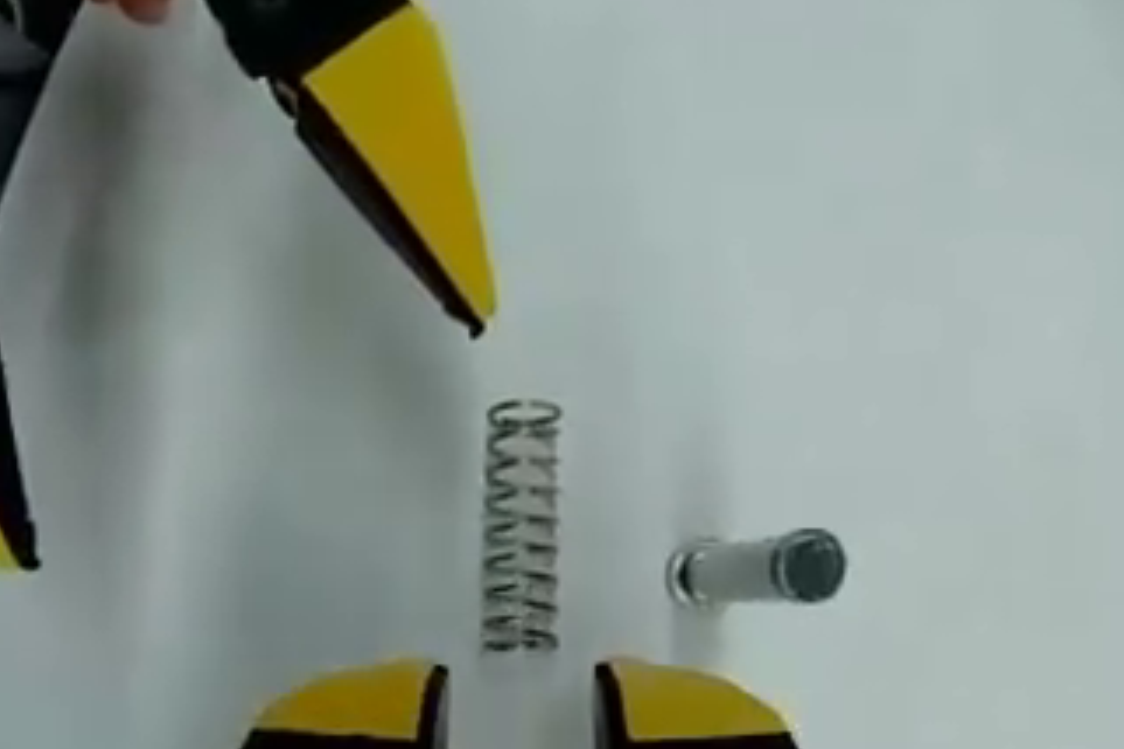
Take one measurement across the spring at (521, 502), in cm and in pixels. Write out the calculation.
True size ≈ 5.4 cm
Edge pixels: (518, 650), (524, 401)
Apparent size = √((524 - 518)² + (650 - 401)²) = 249 px
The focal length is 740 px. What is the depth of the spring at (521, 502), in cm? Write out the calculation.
Depth = focal length · true size / apparent size = 740 · 5.4 / 249 = 16.0 cm
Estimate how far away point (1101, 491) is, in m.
0.159
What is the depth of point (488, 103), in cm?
19.3
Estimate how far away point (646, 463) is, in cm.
16.1
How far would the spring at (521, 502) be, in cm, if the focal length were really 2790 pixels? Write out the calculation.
Depth = focal length · true size / apparent size = 2790 · 5.4 / 249 = 60.5 cm
